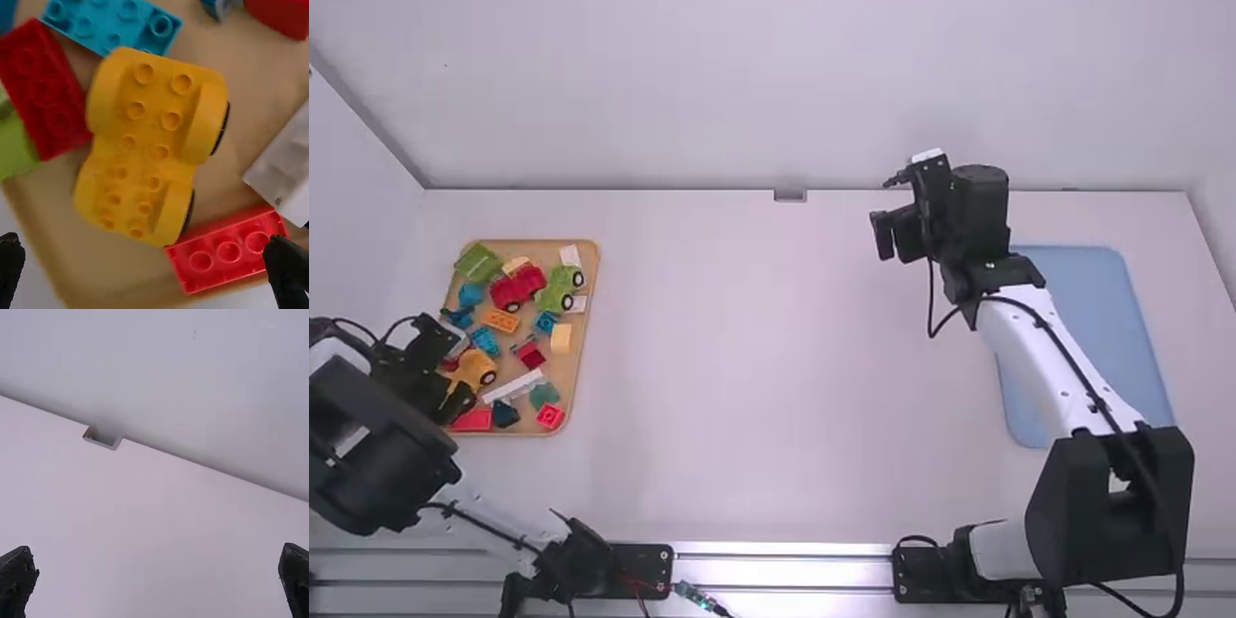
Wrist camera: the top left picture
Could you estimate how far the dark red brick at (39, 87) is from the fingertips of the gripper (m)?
The gap between the jaw tips and the dark red brick at (39, 87) is about 0.094 metres.
